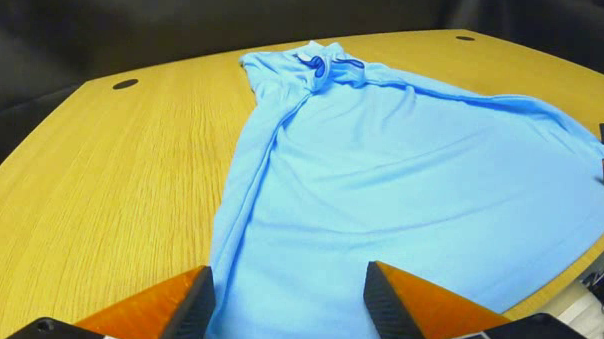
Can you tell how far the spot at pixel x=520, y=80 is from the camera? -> approximately 0.430 meters
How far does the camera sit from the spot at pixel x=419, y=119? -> approximately 0.314 meters
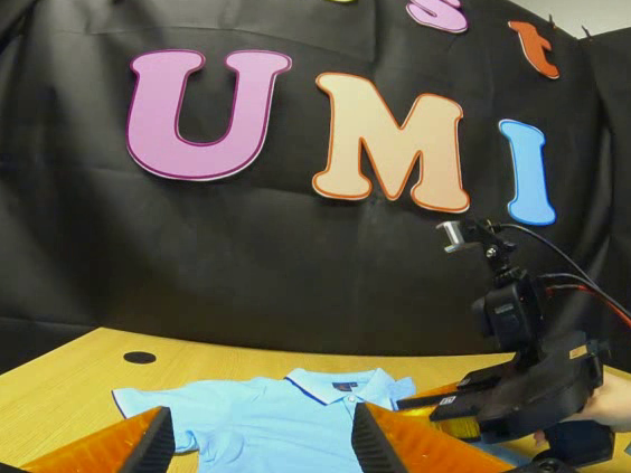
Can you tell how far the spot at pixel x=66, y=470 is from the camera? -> approximately 0.062 meters
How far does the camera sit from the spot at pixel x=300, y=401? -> approximately 0.406 meters
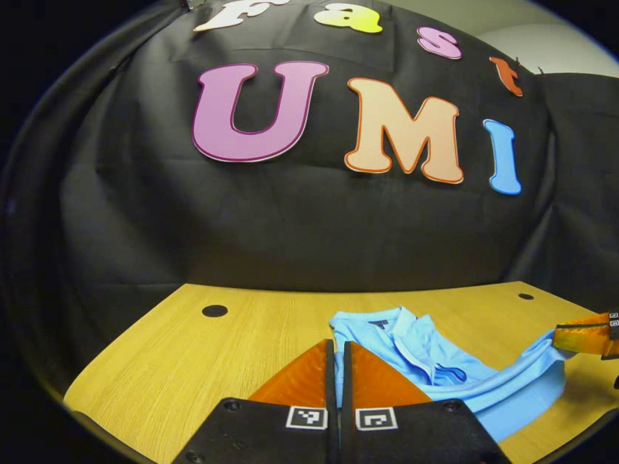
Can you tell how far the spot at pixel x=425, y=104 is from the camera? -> approximately 0.490 meters
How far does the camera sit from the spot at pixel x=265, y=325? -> approximately 0.391 meters
